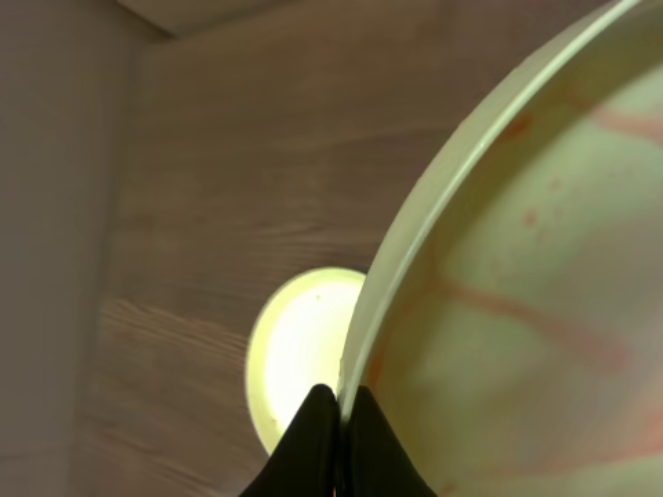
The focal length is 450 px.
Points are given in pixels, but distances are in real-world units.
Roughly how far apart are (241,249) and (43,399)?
0.388 metres

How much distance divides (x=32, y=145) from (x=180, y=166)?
0.196m

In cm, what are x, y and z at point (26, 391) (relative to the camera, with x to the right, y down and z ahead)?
(-41.5, 19.5, 61.4)

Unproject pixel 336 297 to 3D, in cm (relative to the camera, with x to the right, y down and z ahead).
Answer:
(0.4, 4.4, 40.7)

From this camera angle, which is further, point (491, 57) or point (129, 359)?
point (129, 359)

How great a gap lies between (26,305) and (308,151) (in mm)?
447

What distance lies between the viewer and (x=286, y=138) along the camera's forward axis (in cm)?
49.1

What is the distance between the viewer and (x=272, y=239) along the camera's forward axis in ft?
1.573

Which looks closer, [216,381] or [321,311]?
[321,311]

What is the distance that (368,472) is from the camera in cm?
6.0

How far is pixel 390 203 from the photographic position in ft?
1.310

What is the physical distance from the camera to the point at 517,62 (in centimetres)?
34.7

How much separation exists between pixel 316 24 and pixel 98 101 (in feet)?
1.222

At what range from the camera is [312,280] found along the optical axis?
0.412 m

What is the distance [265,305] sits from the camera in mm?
472

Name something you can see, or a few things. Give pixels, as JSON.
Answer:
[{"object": "yellow-green plate", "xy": [587, 276]}]

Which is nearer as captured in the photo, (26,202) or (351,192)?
(351,192)

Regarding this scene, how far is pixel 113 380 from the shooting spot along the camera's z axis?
2.060 feet
